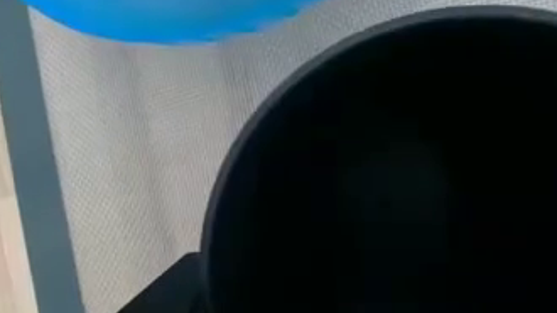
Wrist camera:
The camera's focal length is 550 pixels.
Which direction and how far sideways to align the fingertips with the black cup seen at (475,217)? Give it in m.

right 0.058

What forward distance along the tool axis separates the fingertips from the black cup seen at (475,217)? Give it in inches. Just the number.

1.2

